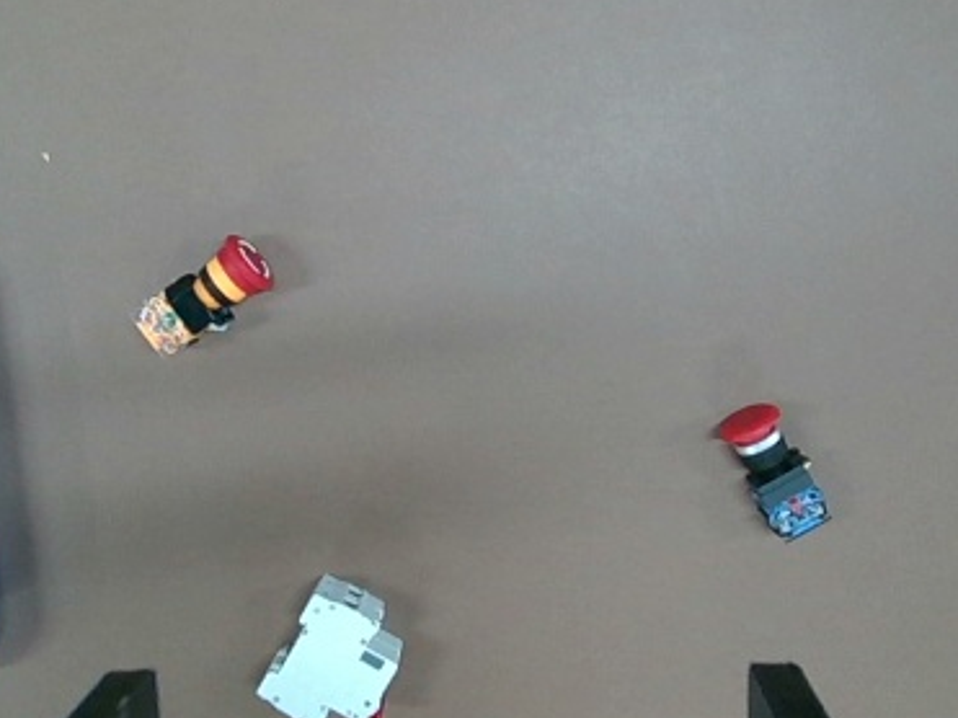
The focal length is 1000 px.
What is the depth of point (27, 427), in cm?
61.2
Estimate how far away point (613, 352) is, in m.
0.614
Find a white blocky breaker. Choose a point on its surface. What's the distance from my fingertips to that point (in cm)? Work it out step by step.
Where the fingertips would meet: pixel (454, 685), depth ≈ 16.4 cm
White blocky breaker: pixel (339, 667), depth ≈ 59.6 cm
Ahead = object depth - fingertip depth = 59.6 - 16.4 = 43.2 cm
Right of the fingertips ≈ -9.7 cm
Down from the fingertips ≈ 14.7 cm
Distance = √(ahead² + right² + down²) = √(43.2² + (-9.7)² + 14.7²) = 46.7 cm
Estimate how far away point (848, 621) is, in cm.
63.6
